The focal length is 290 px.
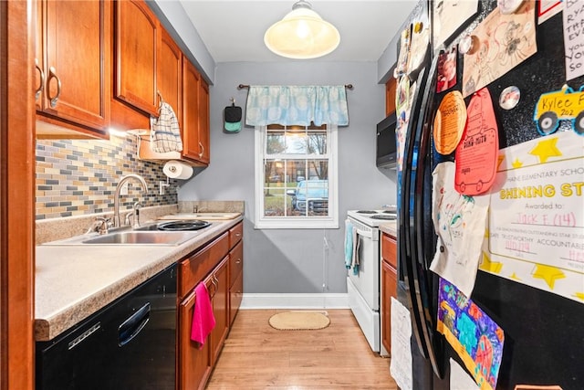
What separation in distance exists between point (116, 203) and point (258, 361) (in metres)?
1.41

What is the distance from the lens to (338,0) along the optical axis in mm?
2088

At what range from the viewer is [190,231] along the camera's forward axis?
175 centimetres

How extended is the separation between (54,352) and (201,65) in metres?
2.48

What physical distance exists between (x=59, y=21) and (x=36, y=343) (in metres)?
1.06

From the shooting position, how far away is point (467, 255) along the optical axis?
59 cm

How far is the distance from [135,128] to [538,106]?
1.75 m

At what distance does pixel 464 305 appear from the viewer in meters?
0.62

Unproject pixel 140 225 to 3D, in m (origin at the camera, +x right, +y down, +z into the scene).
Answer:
(-1.09, 0.22, 2.12)

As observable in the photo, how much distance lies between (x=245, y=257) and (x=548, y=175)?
2.83 m

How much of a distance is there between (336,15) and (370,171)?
1467mm

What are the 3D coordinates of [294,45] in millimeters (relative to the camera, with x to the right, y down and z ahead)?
(14, -888, 1745)

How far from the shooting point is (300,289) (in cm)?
304

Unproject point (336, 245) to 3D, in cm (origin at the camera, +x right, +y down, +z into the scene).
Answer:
(46, 52, 305)

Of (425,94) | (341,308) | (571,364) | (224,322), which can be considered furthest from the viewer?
(341,308)

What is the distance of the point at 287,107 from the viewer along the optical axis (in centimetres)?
293

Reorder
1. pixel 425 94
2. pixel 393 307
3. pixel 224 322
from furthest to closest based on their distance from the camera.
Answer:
pixel 224 322, pixel 393 307, pixel 425 94

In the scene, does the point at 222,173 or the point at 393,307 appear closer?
the point at 393,307

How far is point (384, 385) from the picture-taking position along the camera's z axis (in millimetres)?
1795

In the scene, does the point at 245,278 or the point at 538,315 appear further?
the point at 245,278

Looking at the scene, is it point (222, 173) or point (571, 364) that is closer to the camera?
point (571, 364)

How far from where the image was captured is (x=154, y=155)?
2191mm

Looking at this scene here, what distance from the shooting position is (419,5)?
89cm
